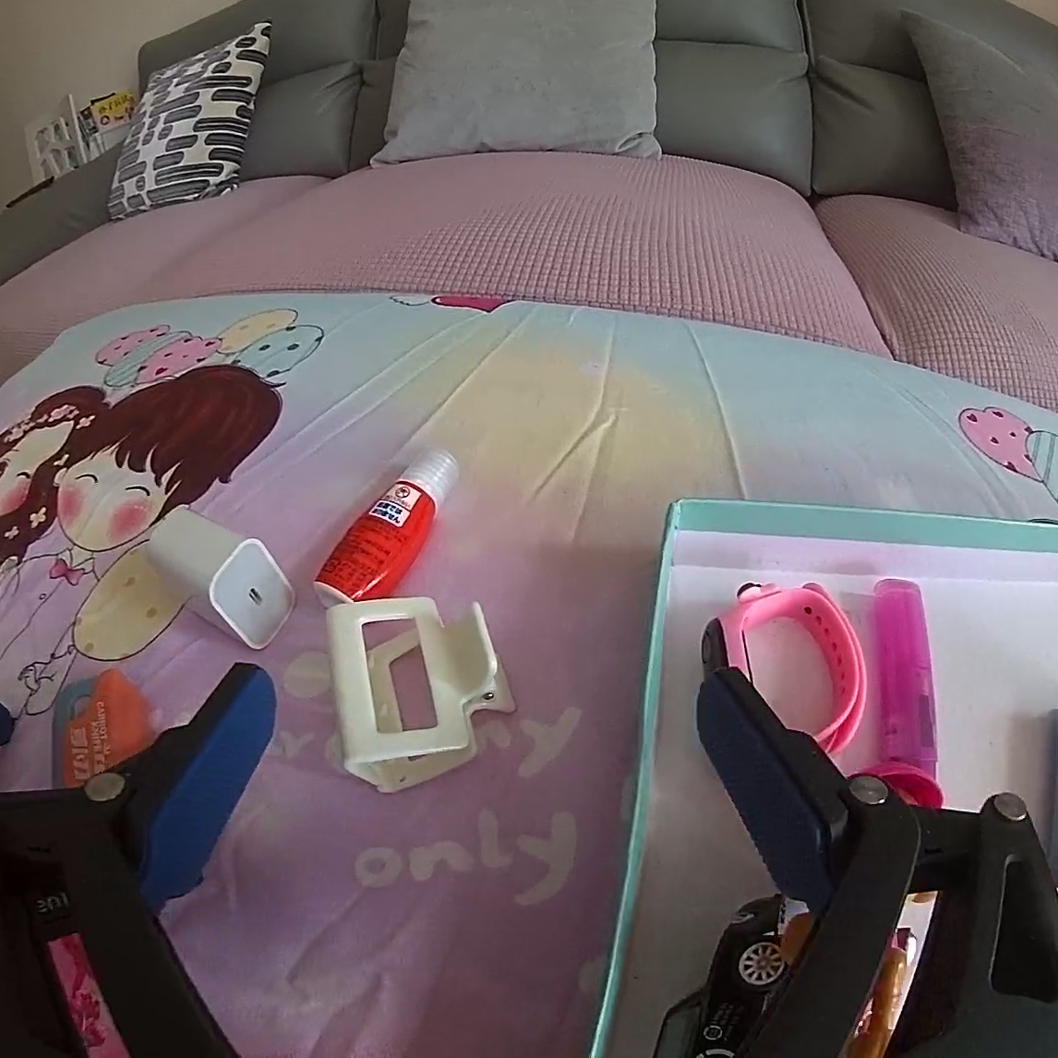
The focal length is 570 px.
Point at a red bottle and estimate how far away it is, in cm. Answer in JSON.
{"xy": [379, 547], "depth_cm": 19.3}
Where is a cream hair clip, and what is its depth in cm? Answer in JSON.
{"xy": [412, 703], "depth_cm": 14.5}
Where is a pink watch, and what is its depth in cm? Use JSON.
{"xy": [809, 667], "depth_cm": 15.1}
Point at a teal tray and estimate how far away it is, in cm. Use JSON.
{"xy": [690, 812], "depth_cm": 13.0}
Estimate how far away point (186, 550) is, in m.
0.174
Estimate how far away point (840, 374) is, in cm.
25.5
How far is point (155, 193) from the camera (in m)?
0.837
